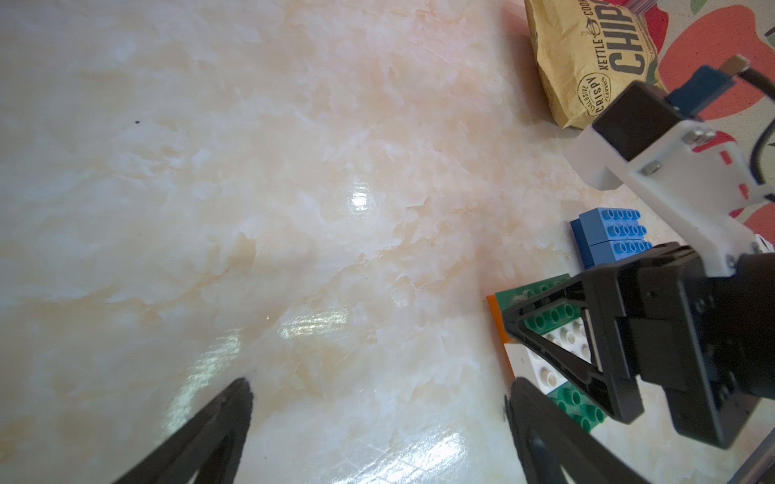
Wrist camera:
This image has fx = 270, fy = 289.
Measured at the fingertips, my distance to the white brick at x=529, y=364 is 13.3 centimeters.
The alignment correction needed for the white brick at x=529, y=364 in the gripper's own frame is 9.7 centimeters to the right and 6.4 centimeters down.
